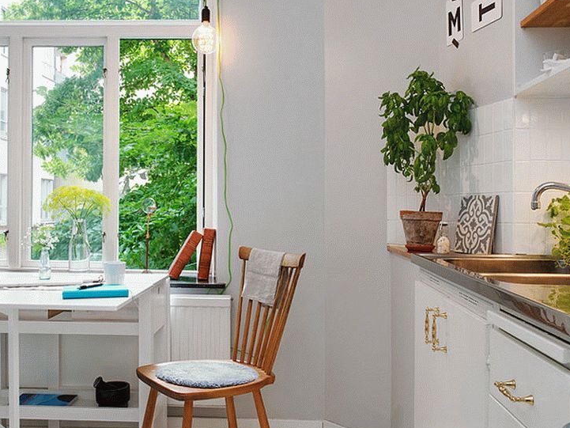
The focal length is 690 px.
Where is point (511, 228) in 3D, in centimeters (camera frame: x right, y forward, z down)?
(81, 250, 5)

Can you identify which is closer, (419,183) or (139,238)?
(419,183)

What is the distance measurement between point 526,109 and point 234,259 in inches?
68.7

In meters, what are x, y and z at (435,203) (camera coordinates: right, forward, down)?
(0.72, 3.33, -0.05)

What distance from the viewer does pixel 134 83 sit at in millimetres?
3889

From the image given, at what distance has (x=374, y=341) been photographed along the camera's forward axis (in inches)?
133

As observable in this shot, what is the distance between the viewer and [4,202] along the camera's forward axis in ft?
12.9

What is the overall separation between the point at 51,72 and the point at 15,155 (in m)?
0.52

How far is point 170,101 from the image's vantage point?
3.89 metres

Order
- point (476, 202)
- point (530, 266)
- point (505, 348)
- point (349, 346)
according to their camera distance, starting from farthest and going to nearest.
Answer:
point (349, 346), point (476, 202), point (530, 266), point (505, 348)

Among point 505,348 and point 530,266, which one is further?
point 530,266

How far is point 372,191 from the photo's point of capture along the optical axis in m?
3.41

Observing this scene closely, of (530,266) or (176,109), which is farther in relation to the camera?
(176,109)

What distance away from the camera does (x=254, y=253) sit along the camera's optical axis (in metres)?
3.19

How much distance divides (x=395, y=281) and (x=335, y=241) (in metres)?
0.42

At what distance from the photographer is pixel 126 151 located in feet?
12.8

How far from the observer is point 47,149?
391 cm

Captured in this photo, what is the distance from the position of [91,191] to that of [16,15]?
3.74ft

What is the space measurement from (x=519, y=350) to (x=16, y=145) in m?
3.26

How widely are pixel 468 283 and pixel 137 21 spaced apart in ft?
9.04

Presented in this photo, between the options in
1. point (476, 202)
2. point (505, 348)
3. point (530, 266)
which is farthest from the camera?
point (476, 202)

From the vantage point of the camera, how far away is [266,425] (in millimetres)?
2843

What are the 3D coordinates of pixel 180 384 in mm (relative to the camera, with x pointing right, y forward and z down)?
(-408, 2686, 668)
